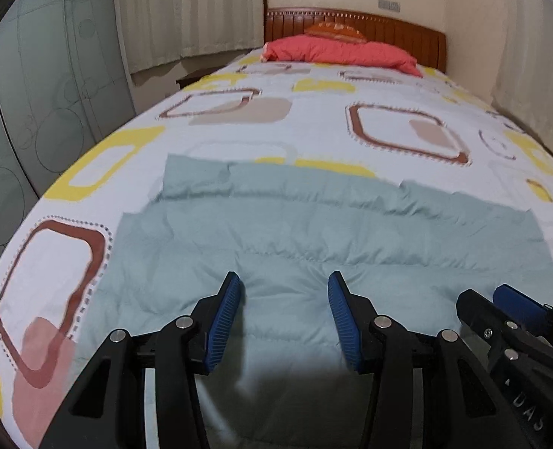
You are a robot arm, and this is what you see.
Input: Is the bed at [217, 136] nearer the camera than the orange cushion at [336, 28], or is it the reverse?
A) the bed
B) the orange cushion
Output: A
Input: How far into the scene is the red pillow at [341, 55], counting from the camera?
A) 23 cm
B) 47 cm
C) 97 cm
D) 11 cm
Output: C
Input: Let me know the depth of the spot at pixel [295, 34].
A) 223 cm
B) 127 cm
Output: B
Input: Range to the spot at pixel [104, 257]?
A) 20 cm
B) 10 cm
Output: A
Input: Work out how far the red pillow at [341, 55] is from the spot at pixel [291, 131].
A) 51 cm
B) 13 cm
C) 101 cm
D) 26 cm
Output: C
